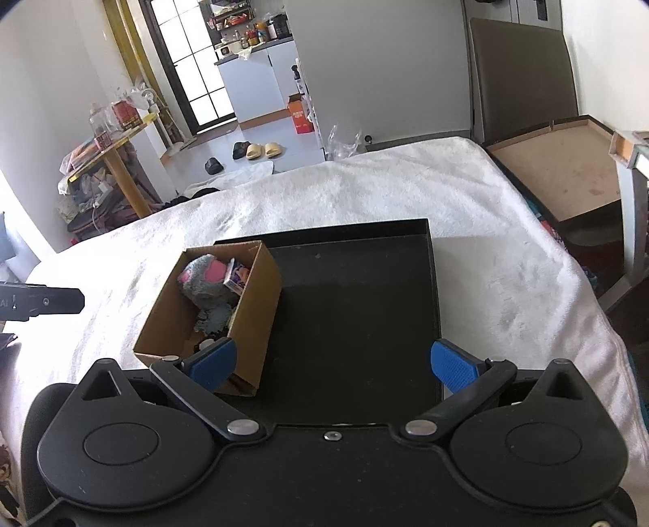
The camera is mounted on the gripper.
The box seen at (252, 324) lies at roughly 0.34 m from the camera.
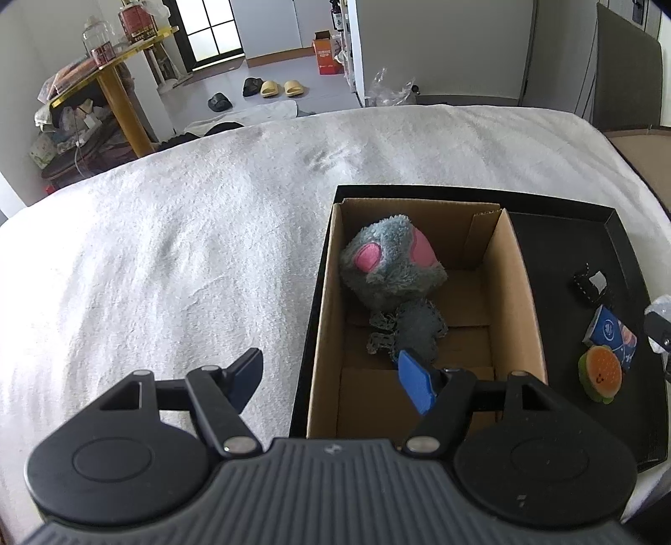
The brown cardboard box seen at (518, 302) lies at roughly 0.20 m from the camera.
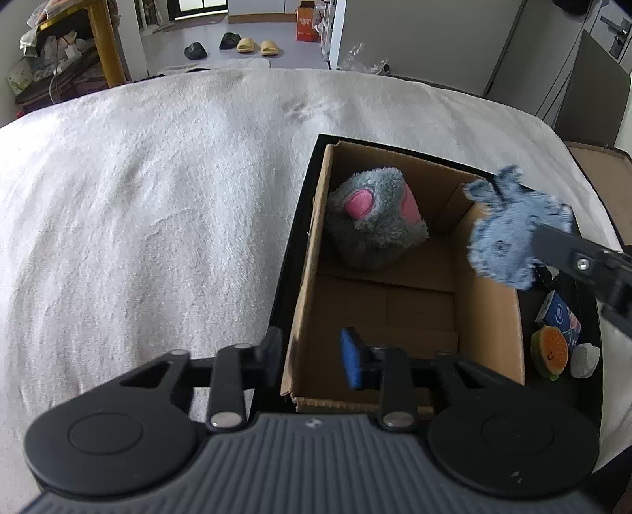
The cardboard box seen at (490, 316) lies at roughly 0.19 m from the camera.
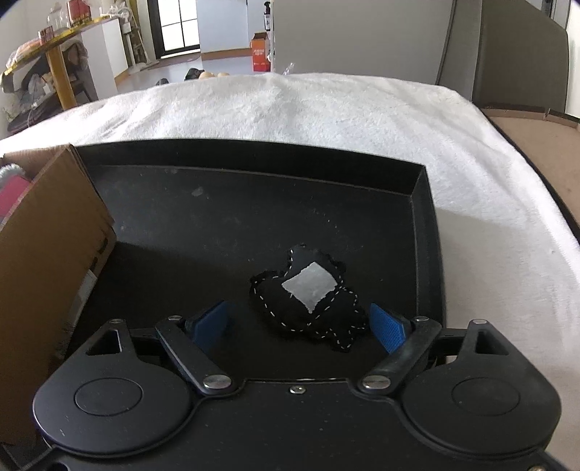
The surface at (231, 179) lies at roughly 0.22 m from the camera.
